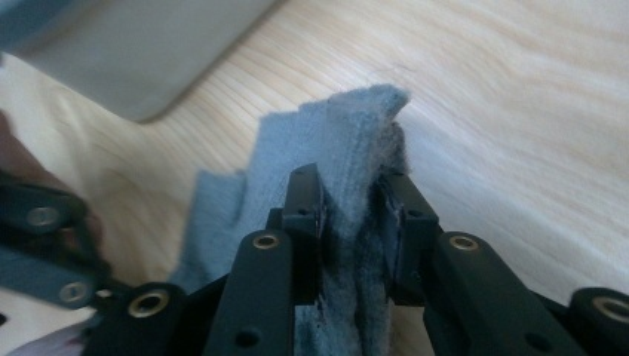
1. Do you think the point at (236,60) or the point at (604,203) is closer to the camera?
the point at (604,203)
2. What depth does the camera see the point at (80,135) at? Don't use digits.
twenty-three centimetres
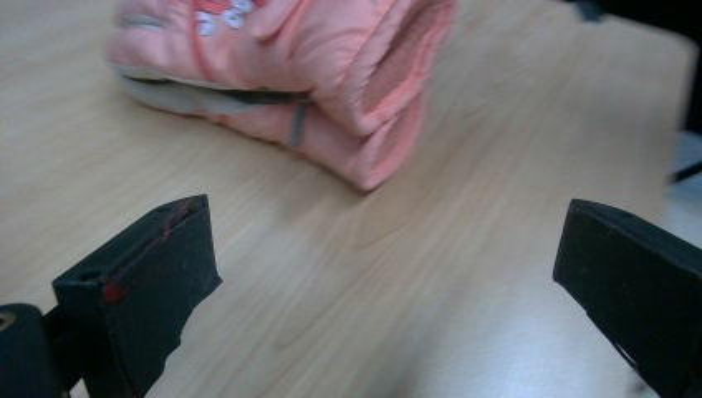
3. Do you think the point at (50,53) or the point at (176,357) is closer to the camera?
the point at (176,357)
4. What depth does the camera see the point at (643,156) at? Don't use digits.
twenty-three centimetres
